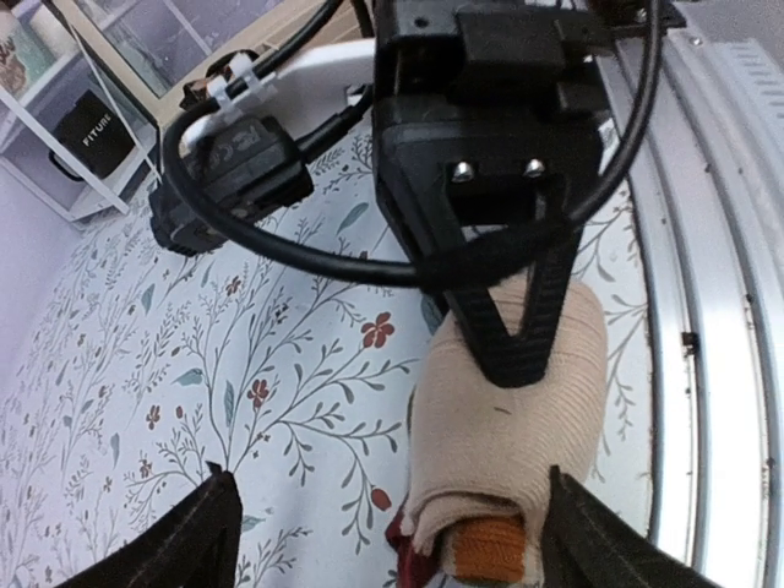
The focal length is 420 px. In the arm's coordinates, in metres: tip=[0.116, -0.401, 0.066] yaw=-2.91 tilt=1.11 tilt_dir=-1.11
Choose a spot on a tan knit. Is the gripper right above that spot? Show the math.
Tan knit: at (488, 441)
Going straight down, the gripper lands at: (397, 501)
Gap right in the image: about 0.025 m
Gap up in the image: about 0.013 m
Image right, in the arm's axes = (cos(yaw), sin(yaw)) = (cos(-2.91), sin(-2.91)) = (-0.973, -0.230)
Image up, in the arm's axes = (-sin(yaw), cos(yaw)) = (0.230, -0.973)
Move = gap right * image right + gap up * image up = 0.025 * (-0.973, -0.230) + 0.013 * (0.230, -0.973) = (-0.021, -0.018) m
New position = tip + move = (0.116, -0.401) + (-0.021, -0.018) = (0.095, -0.419) m
Distance to move = sqrt((-0.021)^2 + (-0.018)^2) = 0.028 m
Lined up (within 0.02 m)? 0.028 >= 0.02, so no
